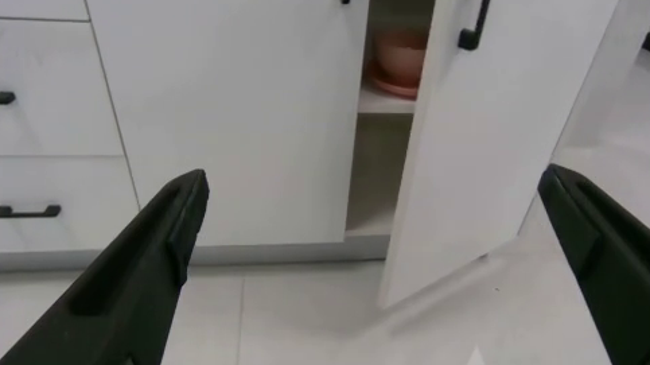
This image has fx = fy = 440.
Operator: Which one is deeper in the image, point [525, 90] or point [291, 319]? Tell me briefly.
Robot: Looks like point [291, 319].
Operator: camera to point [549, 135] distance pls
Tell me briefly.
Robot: Depth: 820mm.
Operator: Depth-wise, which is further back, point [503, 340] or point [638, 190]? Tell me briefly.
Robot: Point [638, 190] is more distant.
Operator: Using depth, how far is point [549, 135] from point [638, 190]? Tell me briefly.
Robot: Straight line: 806mm.
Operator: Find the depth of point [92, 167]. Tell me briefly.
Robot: Estimated at 783mm.
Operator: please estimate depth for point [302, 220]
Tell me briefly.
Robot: Somewhere near 890mm.
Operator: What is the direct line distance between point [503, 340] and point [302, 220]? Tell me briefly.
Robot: I get 481mm.
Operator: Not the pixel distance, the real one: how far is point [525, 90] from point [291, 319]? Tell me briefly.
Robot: That's roughly 607mm.
